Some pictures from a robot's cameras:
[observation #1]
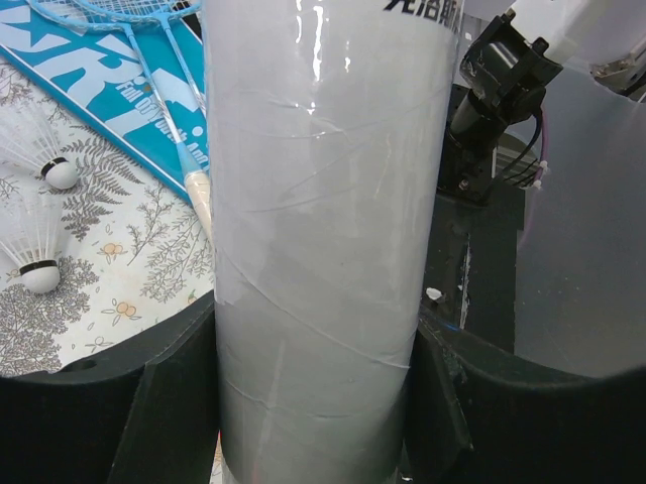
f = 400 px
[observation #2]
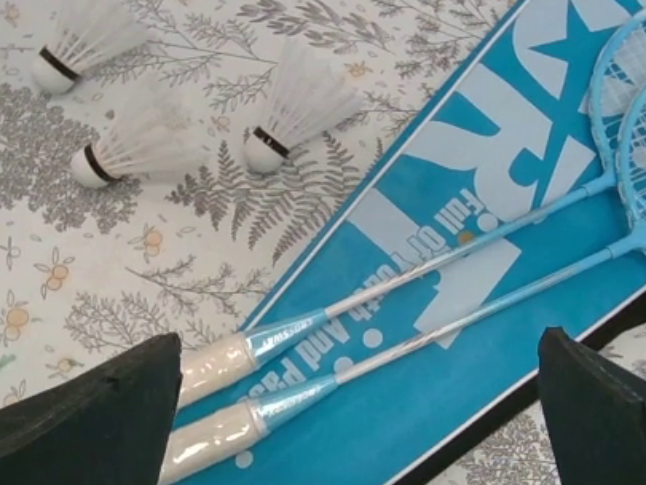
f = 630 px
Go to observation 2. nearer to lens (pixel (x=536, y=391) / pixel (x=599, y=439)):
pixel (x=599, y=439)
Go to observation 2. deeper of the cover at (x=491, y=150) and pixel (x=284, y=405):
cover at (x=491, y=150)
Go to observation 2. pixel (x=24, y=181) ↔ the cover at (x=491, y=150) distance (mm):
305
